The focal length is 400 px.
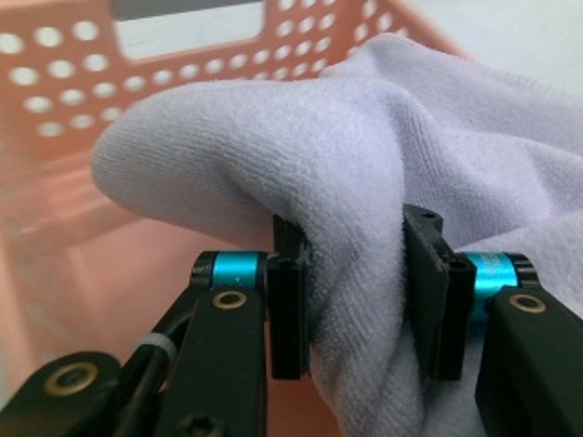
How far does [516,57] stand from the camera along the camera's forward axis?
353 mm

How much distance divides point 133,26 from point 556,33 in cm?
40.3

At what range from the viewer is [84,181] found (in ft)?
0.72

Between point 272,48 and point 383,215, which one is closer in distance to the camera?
point 383,215

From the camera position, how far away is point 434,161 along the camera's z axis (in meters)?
0.12

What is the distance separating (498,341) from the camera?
65 mm

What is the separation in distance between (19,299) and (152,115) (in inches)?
2.53

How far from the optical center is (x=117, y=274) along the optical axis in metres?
0.19

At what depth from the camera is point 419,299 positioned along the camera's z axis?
0.08 meters

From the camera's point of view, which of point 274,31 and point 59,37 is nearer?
point 59,37

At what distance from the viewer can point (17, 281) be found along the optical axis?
0.383 ft

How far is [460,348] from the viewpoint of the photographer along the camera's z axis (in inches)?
2.95

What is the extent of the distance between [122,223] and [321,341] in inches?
6.18

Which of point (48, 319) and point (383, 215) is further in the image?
point (48, 319)

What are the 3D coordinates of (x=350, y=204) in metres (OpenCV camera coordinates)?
(0.013, -0.003, 0.086)

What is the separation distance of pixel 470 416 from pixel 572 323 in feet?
0.09

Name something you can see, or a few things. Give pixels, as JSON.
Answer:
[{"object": "white terry-cloth towel", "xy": [476, 182]}]

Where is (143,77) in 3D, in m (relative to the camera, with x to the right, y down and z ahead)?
(-0.079, -0.075, 0.215)
